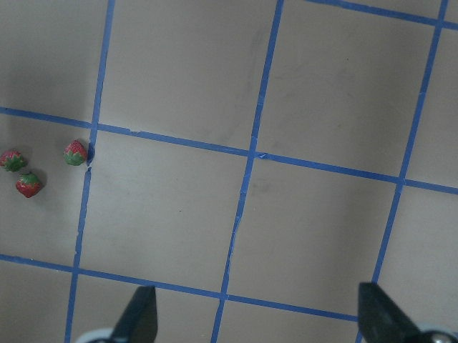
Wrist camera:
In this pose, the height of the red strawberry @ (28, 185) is three centimetres.
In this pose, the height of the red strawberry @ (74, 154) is three centimetres.
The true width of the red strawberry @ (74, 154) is three centimetres.
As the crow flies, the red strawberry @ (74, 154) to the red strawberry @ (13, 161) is ten centimetres.
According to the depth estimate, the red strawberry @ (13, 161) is forty-nine centimetres from the camera.
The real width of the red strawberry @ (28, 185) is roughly three centimetres.
